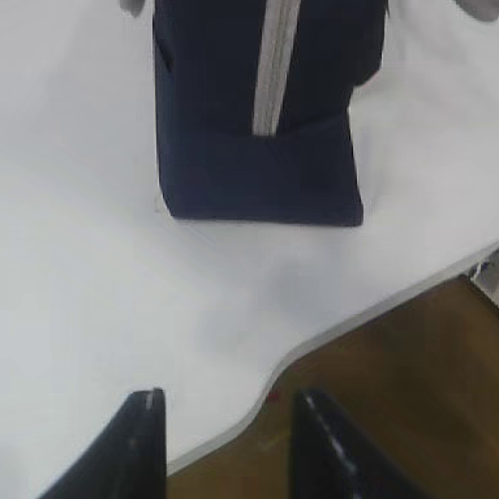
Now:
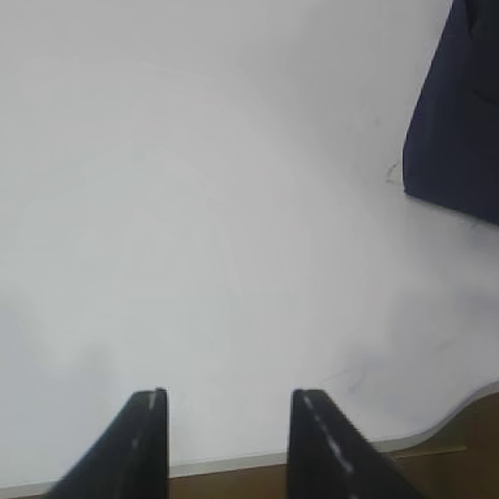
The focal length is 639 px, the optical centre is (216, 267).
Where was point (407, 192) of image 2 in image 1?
[173, 215]
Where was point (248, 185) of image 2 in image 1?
[32, 252]
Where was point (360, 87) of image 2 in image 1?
[108, 136]
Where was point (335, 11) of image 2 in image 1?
[65, 73]
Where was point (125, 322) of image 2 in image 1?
out of view
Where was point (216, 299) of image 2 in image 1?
[33, 367]
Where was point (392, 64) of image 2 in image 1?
[130, 108]
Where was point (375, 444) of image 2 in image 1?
[212, 442]
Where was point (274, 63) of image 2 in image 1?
[23, 133]
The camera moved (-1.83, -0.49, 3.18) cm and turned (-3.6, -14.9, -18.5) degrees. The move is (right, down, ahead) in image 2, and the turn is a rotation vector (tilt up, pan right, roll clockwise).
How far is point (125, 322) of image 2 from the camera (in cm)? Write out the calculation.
Match in image 1: out of view, so can't triangulate
Depth by eye ≈ 38.7 cm
